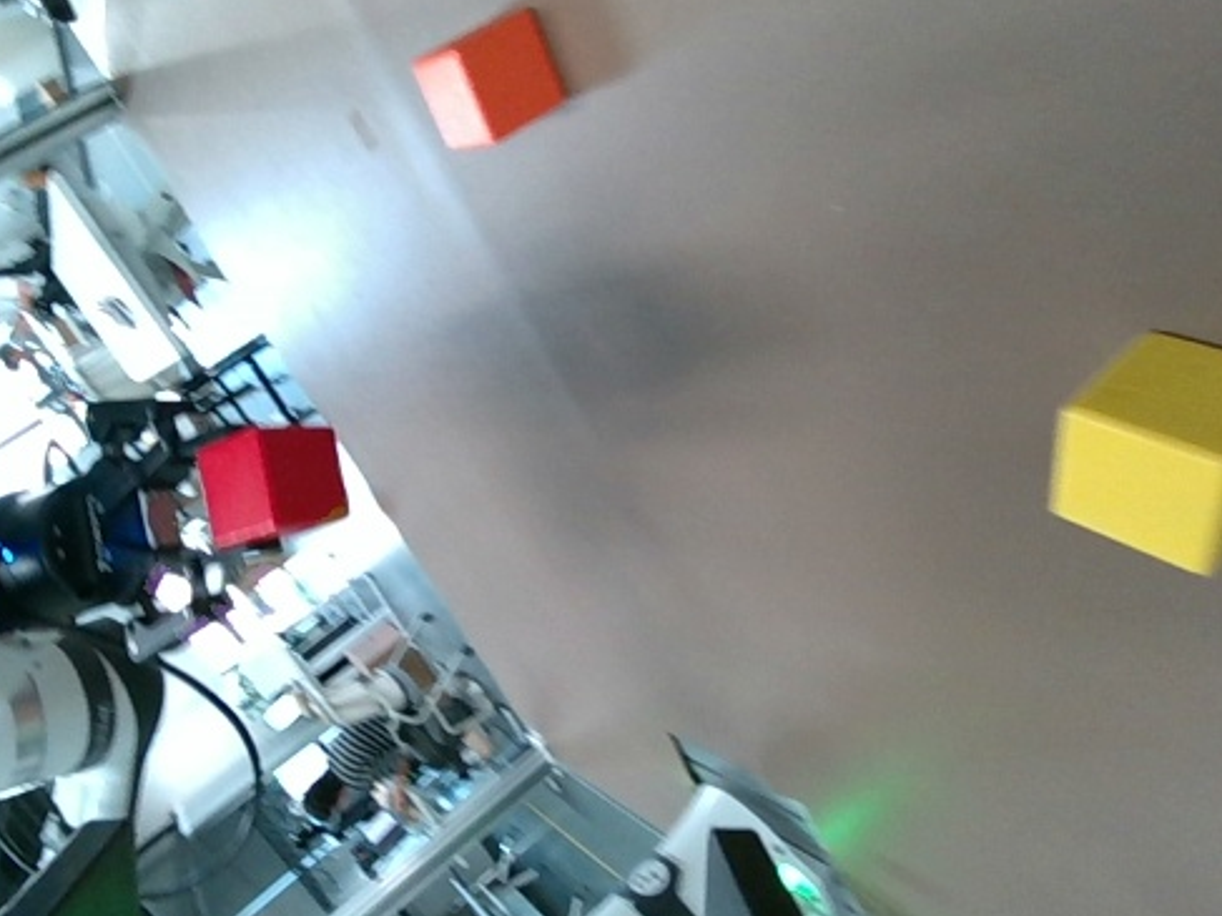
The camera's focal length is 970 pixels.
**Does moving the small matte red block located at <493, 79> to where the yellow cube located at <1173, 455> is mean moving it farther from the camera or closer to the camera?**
closer

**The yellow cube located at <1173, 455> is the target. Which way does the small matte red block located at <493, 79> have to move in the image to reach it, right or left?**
right

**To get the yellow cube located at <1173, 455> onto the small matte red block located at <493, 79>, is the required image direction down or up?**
up

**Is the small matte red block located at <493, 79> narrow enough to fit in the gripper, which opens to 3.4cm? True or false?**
false

